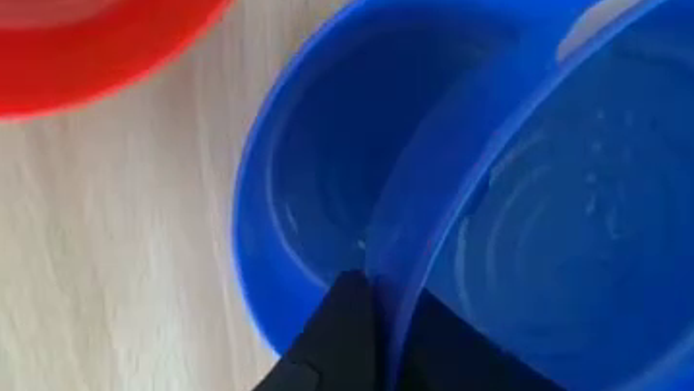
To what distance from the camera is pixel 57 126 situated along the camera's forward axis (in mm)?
218

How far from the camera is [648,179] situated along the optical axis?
0.525 feet

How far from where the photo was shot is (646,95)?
0.149m

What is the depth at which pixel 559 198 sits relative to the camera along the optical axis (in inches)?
6.12

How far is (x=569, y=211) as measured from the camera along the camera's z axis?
0.517 feet

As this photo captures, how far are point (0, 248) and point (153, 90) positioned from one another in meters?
0.087

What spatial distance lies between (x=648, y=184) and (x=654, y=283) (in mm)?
27

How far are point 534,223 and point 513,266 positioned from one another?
12 millimetres

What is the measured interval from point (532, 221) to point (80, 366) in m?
0.186

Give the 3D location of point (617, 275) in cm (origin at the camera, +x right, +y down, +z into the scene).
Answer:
(7.0, 2.1, 16.7)

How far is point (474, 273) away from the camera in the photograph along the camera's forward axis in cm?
15.1

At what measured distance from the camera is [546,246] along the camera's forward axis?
0.158 metres

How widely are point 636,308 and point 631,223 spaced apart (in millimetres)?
23

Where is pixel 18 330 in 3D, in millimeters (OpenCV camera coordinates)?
(-128, 52, 232)

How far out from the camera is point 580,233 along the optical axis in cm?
16.1

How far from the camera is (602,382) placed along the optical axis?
6.47 inches

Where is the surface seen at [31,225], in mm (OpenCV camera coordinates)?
(-118, 11, 224)
